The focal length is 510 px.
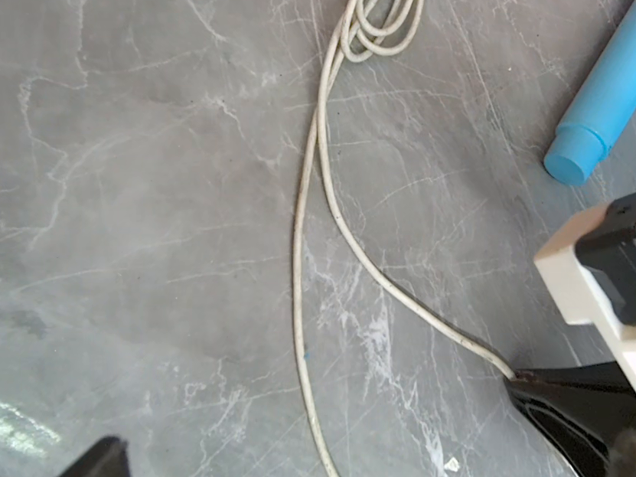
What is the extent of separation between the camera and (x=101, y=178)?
21.9 cm

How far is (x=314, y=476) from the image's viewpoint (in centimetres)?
23.7

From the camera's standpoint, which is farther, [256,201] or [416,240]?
[416,240]

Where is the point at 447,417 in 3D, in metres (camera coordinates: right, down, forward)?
(0.064, 0.080, 0.257)

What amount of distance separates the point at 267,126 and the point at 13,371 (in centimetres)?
13.1

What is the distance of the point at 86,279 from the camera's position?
0.710ft

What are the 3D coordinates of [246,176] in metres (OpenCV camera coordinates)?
(-0.031, -0.027, 0.236)

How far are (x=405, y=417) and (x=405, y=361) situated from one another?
23 mm

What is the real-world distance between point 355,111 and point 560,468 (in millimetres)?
205

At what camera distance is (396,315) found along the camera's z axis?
252mm

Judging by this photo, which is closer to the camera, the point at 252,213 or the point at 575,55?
the point at 252,213

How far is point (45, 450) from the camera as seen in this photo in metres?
0.210

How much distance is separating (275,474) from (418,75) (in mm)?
190

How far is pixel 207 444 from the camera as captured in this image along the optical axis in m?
0.226

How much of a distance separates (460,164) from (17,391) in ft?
0.698

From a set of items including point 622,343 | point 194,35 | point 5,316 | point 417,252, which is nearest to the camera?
point 622,343

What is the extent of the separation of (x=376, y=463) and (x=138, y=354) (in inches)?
4.47

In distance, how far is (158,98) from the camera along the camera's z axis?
0.746ft

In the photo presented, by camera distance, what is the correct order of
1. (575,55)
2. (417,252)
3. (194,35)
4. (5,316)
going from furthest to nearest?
(575,55) → (417,252) → (194,35) → (5,316)

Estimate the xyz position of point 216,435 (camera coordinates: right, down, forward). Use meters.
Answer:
(-0.039, 0.073, 0.227)

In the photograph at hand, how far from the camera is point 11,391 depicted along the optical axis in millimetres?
208

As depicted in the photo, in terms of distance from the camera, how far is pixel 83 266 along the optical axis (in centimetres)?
21.6

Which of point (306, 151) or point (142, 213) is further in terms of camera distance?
point (306, 151)
